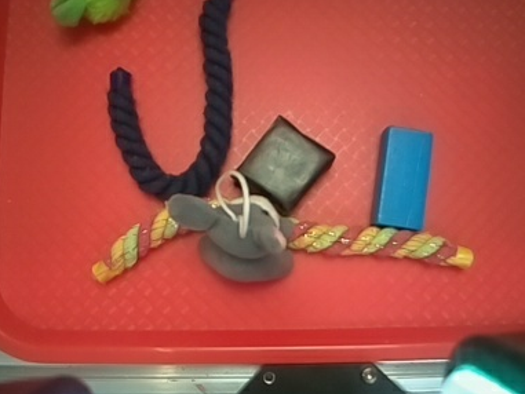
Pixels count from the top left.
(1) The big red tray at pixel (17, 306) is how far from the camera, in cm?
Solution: 28.2 cm
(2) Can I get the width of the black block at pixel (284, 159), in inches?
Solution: 1.6 in
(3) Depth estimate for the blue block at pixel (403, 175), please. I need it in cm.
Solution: 27.1 cm
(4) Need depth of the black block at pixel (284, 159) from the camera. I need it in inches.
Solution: 10.4 in
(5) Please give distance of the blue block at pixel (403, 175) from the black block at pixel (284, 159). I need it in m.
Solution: 0.072 m
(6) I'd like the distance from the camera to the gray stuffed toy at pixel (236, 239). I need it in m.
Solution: 0.240 m
